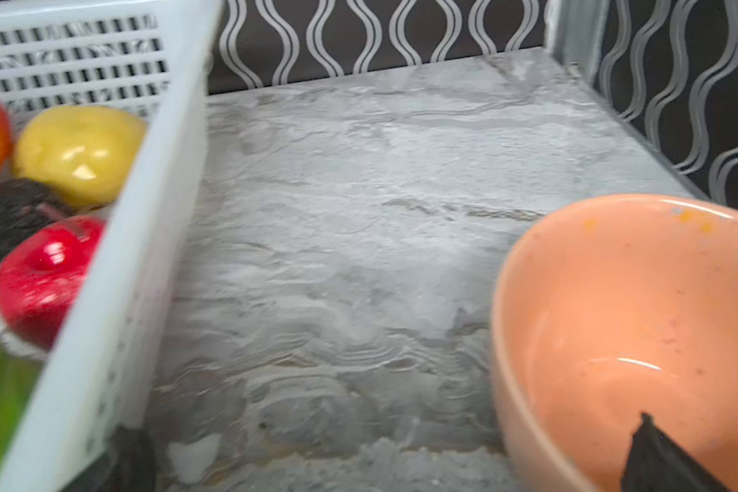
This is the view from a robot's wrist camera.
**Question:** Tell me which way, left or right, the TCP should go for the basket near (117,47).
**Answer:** left

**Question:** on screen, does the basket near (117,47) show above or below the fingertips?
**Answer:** above

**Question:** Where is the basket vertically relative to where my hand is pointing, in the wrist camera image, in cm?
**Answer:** 1.9 up

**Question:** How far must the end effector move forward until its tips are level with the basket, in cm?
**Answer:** 26.8

